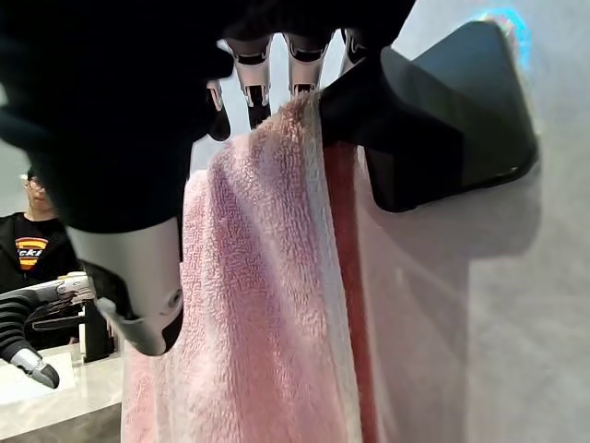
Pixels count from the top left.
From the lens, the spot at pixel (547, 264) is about 0.09 meters away.
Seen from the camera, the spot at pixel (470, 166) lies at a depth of 0.10 meters.
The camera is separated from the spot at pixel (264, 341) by 0.12 meters.
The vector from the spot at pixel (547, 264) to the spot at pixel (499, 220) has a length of 0.02 meters.
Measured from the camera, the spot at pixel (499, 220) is 0.10 meters away.
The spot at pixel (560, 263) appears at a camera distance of 0.09 meters.
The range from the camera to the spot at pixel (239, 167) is 0.12 meters.
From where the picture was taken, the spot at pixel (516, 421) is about 0.10 meters away.
